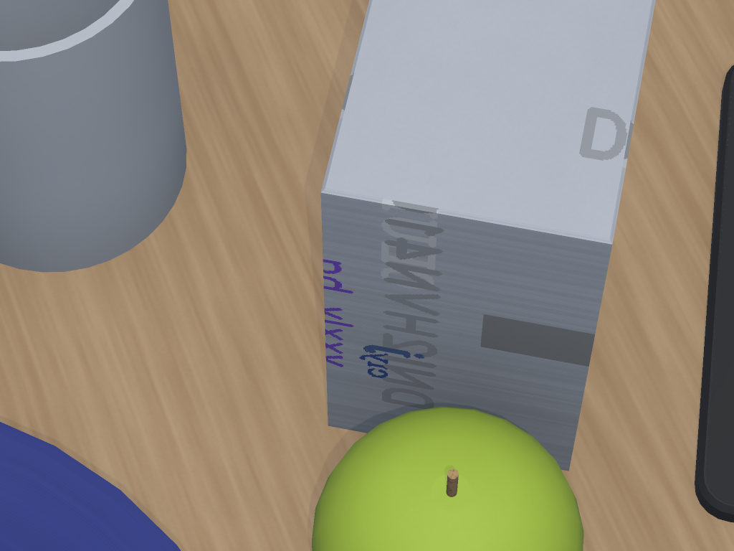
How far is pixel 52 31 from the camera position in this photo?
0.638 m

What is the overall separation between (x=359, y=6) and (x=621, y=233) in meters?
0.105

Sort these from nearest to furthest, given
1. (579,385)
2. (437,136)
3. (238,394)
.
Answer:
(437,136) < (579,385) < (238,394)

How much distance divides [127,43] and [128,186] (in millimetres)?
58

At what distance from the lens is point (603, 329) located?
0.611 m

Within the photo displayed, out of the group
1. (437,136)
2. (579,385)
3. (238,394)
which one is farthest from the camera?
(238,394)

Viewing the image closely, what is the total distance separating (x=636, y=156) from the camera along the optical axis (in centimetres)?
63.7

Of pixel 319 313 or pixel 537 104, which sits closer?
pixel 537 104

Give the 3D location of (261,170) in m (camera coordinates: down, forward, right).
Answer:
(-0.029, 0.635, -0.029)

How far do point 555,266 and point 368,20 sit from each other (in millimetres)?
71

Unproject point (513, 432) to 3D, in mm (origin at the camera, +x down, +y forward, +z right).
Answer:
(37, 540, 35)

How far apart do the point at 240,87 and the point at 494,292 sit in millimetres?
159

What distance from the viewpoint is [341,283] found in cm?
52.6

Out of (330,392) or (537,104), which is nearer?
(537,104)

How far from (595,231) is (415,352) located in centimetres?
7.7

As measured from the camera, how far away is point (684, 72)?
2.136 feet

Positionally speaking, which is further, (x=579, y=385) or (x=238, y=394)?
(x=238, y=394)

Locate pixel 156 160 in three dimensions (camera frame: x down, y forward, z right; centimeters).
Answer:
(-3.0, 60.1, -5.6)

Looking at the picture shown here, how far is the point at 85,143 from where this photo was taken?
1.866ft

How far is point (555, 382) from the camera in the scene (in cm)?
54.8

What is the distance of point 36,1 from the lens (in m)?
0.625

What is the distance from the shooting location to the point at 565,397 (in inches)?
21.80

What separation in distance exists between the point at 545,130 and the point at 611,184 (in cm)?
2.0
